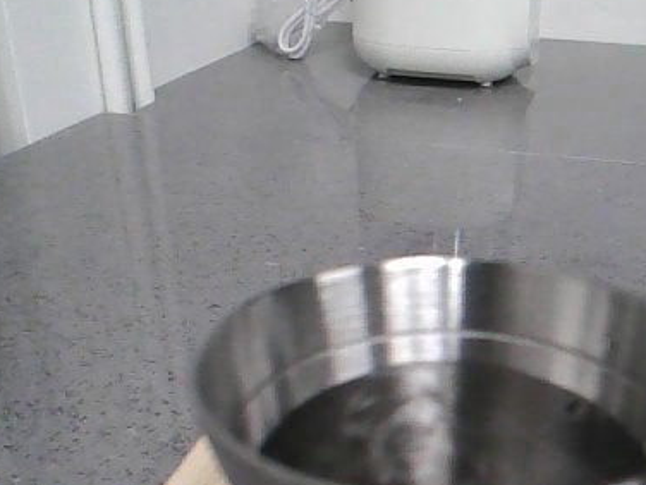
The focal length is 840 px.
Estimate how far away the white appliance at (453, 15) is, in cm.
93.7
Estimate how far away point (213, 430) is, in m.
0.065
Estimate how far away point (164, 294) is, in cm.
47.5
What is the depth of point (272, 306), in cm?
8.3
